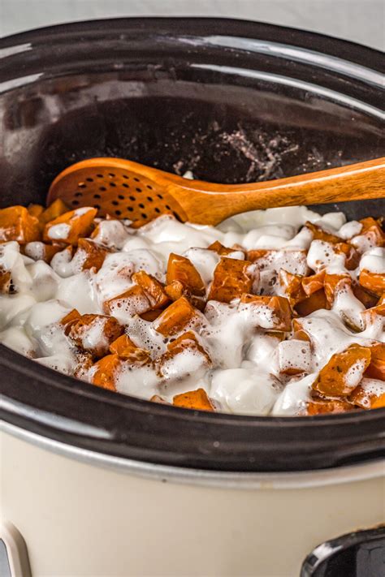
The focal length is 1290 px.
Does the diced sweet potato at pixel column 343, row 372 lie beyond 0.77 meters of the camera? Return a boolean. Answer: False
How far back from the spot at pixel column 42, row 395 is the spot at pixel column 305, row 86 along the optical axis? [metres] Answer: 0.193
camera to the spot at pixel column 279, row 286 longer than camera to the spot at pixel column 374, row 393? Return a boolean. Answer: True
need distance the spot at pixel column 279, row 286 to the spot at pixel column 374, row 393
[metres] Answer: 0.107
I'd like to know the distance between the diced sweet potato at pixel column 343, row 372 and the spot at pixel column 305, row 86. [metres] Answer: 0.193
